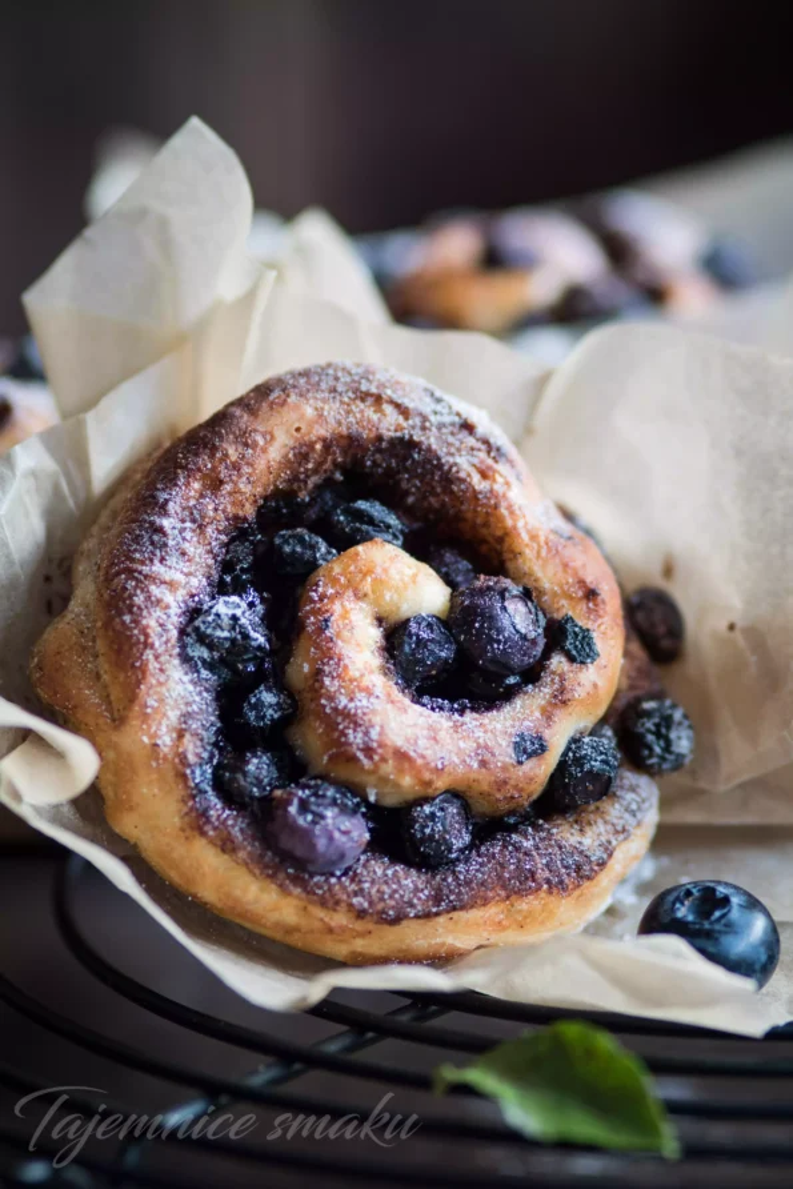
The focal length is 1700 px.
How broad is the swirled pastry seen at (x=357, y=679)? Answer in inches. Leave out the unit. 3.1
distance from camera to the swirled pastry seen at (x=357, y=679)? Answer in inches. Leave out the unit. 8.0
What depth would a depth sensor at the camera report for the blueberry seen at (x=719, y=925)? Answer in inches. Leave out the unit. 8.1
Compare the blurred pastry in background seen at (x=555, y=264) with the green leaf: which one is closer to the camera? green leaf
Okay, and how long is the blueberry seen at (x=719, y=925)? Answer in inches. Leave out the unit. 0.7
